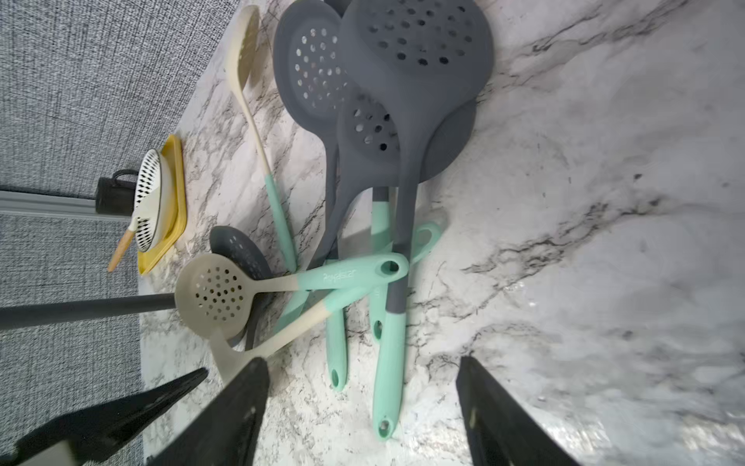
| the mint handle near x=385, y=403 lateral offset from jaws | 1.6 cm right |
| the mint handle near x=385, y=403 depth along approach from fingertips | 6.0 cm |
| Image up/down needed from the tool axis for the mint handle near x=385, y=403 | Down |
